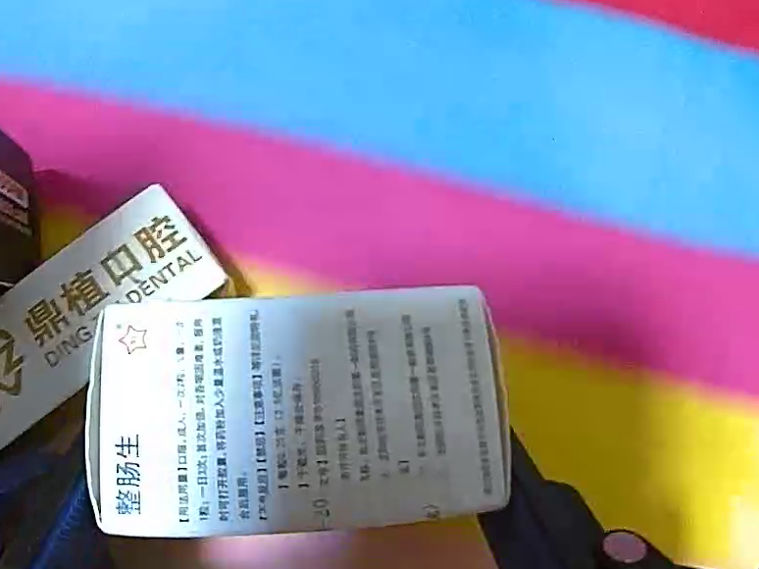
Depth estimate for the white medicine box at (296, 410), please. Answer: Approximately 3.7 in.
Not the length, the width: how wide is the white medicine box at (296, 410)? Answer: Approximately 1.5 in.
